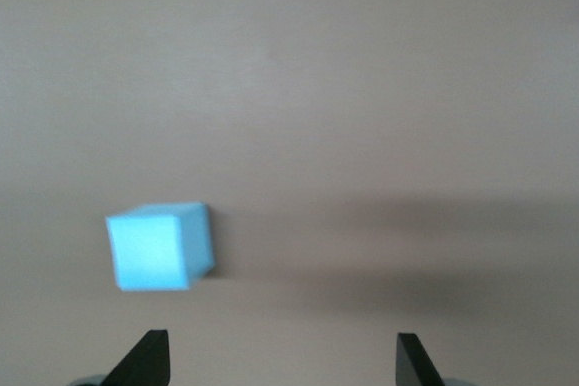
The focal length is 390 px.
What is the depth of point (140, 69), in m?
0.345
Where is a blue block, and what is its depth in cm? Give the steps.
Pixel: (161, 242)
Opposite edges: (112, 253), (210, 241)
Size in pixels = sqrt((210 - 112)^2 + (253 - 241)^2) = 99 px
True size: about 8.2 cm
Distance = focal length * true size / size in pixels = 390 * 8.2 / 99 = 32.3 cm
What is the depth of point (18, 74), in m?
0.356
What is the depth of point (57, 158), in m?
0.367
